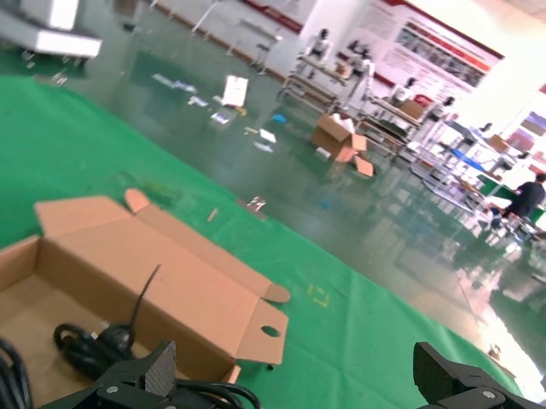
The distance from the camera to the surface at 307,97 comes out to 6.7 m.
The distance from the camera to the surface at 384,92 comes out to 6.9 m.
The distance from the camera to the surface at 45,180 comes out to 0.5 m.
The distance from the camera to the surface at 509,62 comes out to 6.2 m.
